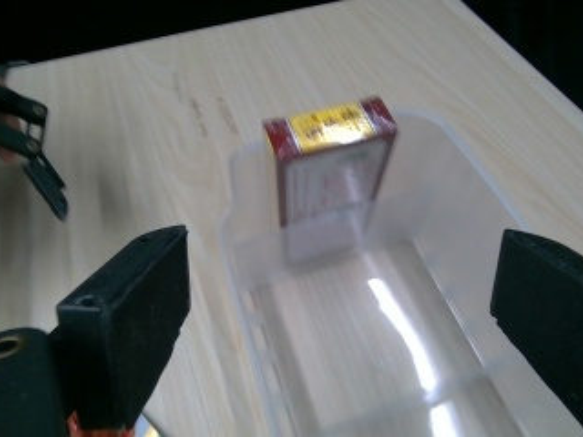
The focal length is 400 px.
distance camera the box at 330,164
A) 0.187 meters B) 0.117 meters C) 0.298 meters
A
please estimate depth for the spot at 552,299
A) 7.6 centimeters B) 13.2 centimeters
A
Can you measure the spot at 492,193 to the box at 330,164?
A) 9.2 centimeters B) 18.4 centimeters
A
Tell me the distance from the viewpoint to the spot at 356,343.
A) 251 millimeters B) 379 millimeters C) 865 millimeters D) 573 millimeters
A
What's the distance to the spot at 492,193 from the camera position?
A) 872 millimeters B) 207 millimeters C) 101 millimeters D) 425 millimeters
B
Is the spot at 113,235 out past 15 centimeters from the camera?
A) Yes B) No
A
